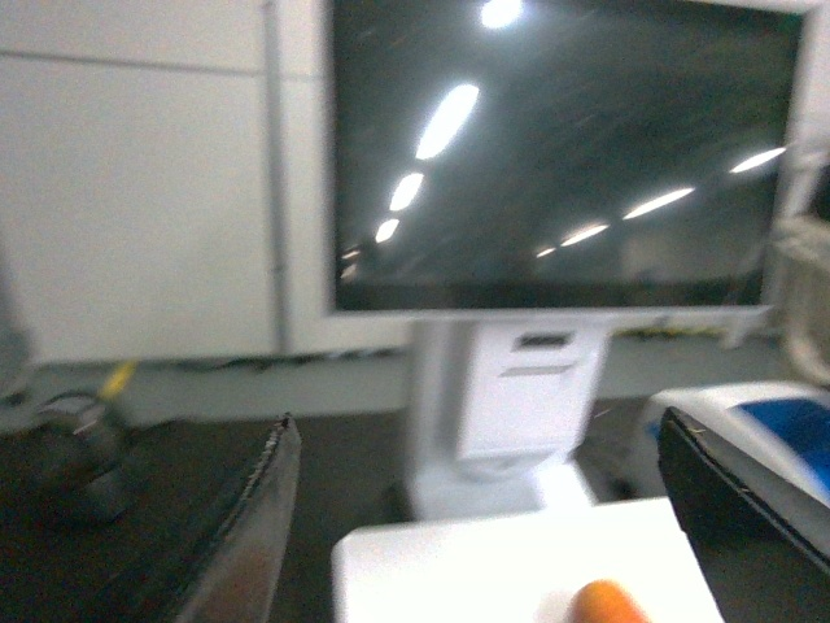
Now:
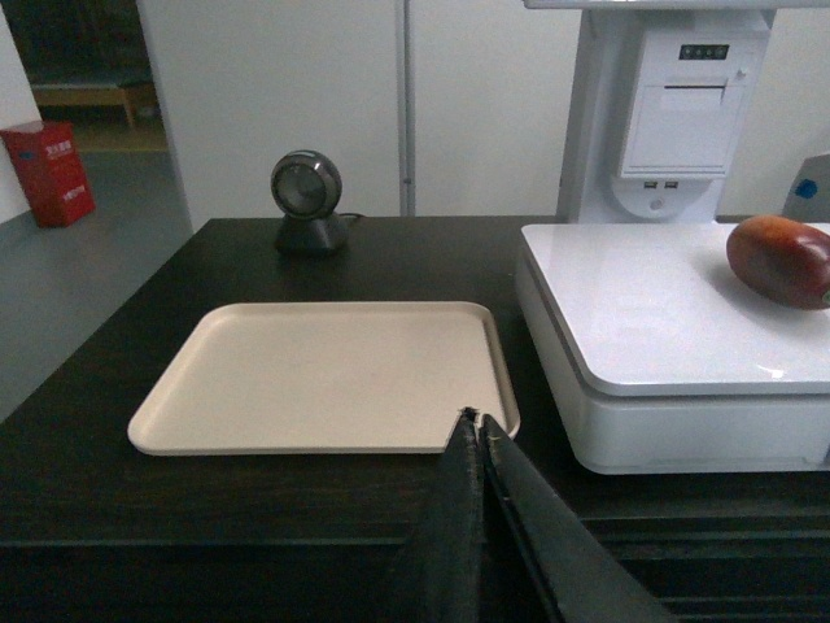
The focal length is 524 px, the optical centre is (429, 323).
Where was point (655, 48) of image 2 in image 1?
[491, 343]
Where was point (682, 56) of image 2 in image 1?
[521, 347]
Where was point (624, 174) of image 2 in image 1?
[465, 455]
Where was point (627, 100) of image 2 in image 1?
[462, 384]
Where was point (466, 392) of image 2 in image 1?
out of view
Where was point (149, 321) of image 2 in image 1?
out of view
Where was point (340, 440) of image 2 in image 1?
out of view
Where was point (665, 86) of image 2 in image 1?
[504, 374]
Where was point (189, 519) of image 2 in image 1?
out of view
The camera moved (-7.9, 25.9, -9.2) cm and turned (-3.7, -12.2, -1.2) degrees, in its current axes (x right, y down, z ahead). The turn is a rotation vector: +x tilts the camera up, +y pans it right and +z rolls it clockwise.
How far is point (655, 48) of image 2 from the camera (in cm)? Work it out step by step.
Same point in image 1: (491, 343)
Lens distortion: small
Without the rotation = (491, 343) rotated by (3.7, 12.2, 1.2) degrees = (609, 312)
Disparity in y = 312 - 48 = 264 px
Pixels from centre = 312 - 323 = -11 px
Depth = (focal length · move down - pixels from centre · move ahead) / disparity = (524 · 25.9 - (-11) · (-9.2)) / 264 = (13571.6 - 101.2) / 264 = 13470.4 / 264 = 51.0 cm
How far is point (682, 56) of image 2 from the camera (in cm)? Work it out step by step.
Same point in image 1: (521, 347)
Lens distortion: small
Without the rotation = (521, 347) rotated by (3.7, 12.2, 1.2) degrees = (642, 317)
Disparity in y = 317 - 56 = 261 px
Pixels from centre = 317 - 323 = -6 px
Depth = (focal length · move down - pixels from centre · move ahead) / disparity = (524 · 25.9 - (-6) · (-9.2)) / 261 = (13571.6 - 55.2) / 261 = 13516.4 / 261 = 51.8 cm
